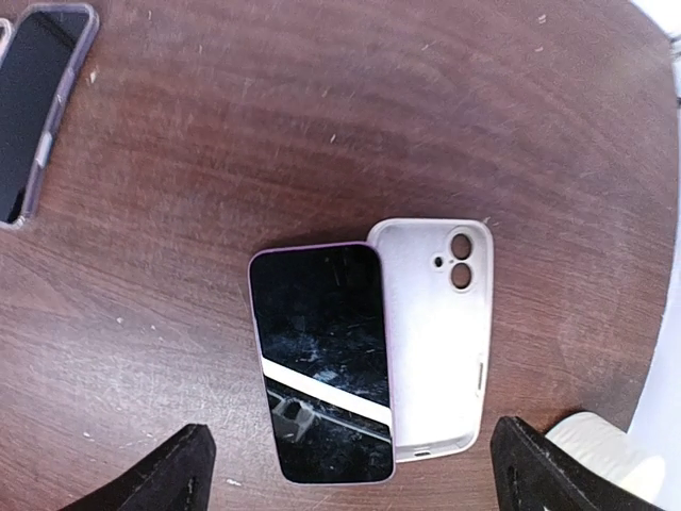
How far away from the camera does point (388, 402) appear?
18.7cm

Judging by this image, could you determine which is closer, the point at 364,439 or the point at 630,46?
the point at 364,439

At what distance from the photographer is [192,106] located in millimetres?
182

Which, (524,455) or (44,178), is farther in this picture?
(44,178)

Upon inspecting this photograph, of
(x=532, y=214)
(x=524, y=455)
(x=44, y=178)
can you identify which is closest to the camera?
(x=524, y=455)

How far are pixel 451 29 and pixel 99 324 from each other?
29.5 centimetres

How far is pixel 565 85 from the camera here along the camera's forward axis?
0.23 m

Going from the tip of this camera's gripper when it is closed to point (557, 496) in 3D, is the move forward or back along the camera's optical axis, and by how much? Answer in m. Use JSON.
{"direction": "back", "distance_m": 0.037}

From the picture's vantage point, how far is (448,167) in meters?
0.21

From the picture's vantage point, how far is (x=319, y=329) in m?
0.18

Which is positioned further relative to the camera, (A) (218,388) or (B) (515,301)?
(B) (515,301)

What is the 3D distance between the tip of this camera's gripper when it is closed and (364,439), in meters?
0.11

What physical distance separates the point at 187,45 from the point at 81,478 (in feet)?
0.98

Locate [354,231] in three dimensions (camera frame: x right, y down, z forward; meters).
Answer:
(0.005, -0.012, 0.201)

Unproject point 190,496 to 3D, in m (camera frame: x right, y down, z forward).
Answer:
(-0.043, 0.067, 0.078)

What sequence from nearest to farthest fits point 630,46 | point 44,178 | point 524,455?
point 524,455
point 44,178
point 630,46

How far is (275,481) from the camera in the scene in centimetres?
19.8

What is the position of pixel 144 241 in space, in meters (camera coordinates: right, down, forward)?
(-0.112, -0.007, 0.180)

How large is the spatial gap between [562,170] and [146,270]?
0.928ft

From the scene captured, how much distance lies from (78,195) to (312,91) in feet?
0.50

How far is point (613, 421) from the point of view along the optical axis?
253 mm

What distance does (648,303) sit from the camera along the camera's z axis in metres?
0.25

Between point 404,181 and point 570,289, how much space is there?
0.498 ft

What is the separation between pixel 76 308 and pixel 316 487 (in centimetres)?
18.9

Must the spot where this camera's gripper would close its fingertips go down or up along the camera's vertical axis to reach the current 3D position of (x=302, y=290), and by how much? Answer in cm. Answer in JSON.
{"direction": "up", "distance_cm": 3.5}

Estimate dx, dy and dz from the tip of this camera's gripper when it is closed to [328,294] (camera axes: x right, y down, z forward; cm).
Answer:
(-1.1, -3.3, 9.1)

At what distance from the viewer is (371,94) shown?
20.0cm
